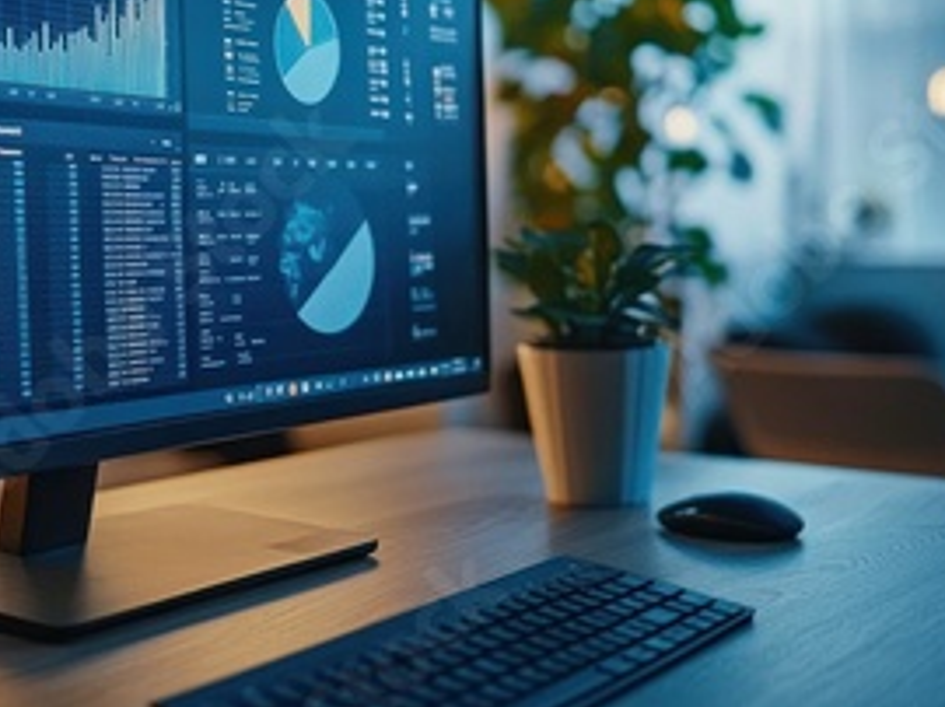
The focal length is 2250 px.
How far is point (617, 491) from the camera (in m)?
1.654
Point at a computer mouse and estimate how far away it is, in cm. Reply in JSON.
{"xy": [733, 519], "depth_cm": 153.0}
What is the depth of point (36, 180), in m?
1.352
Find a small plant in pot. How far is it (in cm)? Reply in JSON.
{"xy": [596, 358], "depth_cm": 166.5}
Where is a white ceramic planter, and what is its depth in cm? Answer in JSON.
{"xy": [596, 421], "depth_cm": 165.9}
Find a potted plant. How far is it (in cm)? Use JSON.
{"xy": [624, 85], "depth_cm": 309.6}
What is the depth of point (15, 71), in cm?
134.4
